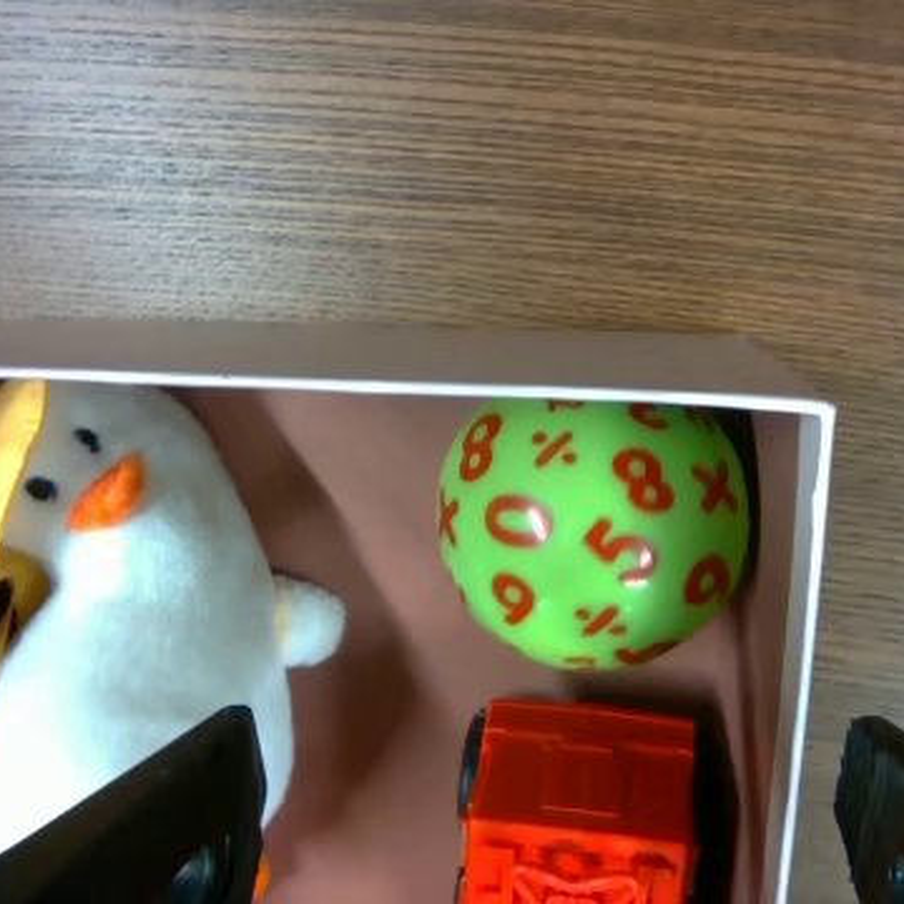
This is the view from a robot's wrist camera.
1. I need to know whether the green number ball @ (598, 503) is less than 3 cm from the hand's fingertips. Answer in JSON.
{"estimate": false}
